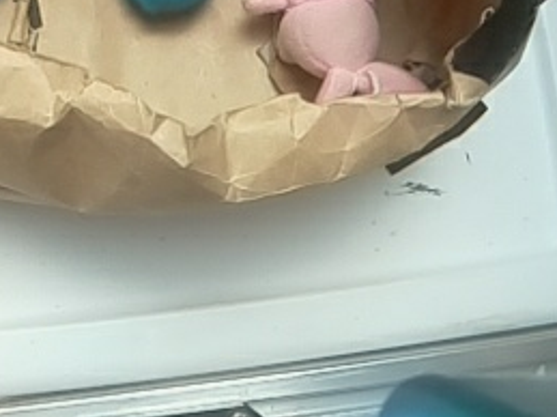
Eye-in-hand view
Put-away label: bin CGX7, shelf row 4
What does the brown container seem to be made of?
It seems to be made of crumpled brown paper.

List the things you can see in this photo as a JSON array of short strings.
["crumpled brown paper container", "pink soft-looking toy", "blurry teal object at the top", "blurry teal object at the bottom right", "black strip", "white surface", "metallic edge"]

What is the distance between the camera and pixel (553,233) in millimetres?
approximately 365 mm

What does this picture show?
A pink toy-like object sits in a crumpled brown container on a white surface, with blurry teal shapes at the top and bottom right.

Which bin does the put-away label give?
Bin CGX7

